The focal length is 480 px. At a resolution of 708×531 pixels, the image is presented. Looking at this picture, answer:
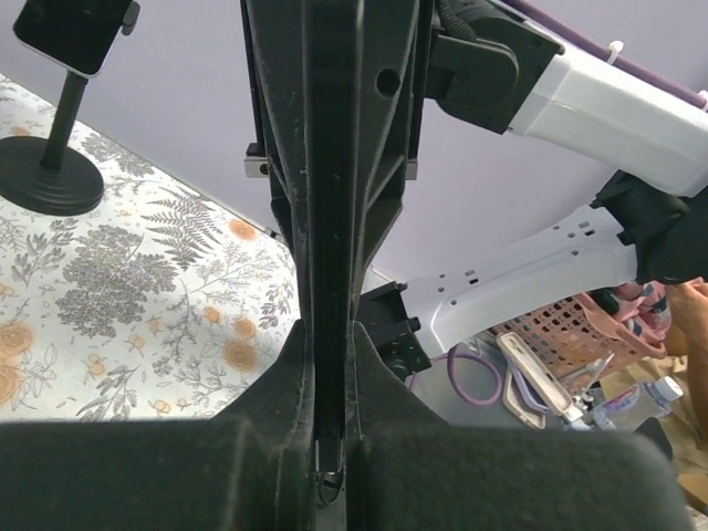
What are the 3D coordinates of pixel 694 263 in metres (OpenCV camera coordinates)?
(0.279, -0.001, 0.394)

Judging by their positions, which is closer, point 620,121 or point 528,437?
point 528,437

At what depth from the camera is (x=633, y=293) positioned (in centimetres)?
80.0

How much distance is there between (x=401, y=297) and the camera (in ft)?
1.48

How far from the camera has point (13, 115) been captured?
0.54 metres

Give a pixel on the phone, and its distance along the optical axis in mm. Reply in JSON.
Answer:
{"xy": [77, 31], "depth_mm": 410}

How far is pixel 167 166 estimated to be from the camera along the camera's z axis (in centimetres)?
68.7

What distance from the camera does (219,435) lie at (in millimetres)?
34

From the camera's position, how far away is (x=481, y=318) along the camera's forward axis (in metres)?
0.43

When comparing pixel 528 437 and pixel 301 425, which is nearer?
pixel 528 437

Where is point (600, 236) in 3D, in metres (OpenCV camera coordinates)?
(0.208, -0.025, 0.406)

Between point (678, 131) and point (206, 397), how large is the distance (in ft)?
1.42

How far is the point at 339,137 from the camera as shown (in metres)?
0.07

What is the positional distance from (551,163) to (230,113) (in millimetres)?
470

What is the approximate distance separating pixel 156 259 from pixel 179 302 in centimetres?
6.2

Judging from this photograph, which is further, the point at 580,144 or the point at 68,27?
the point at 68,27

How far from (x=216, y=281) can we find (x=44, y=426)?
1.760 ft

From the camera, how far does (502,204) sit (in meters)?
0.74
